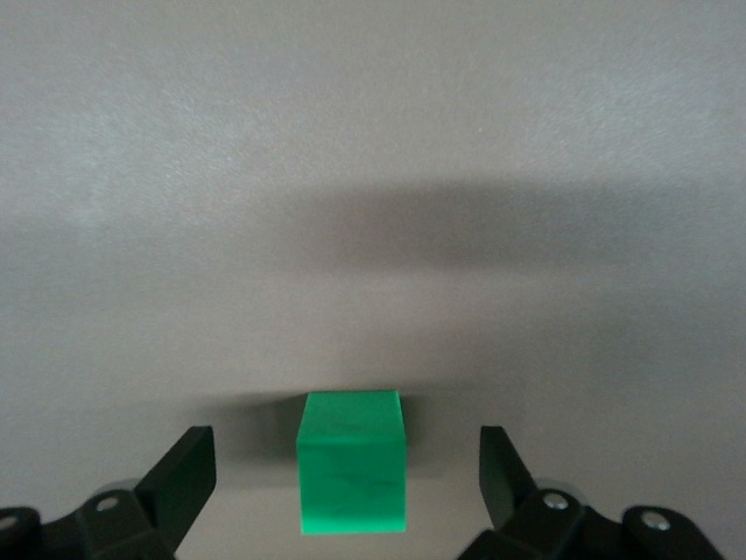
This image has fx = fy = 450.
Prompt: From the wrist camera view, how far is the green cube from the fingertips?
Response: 3.3 cm

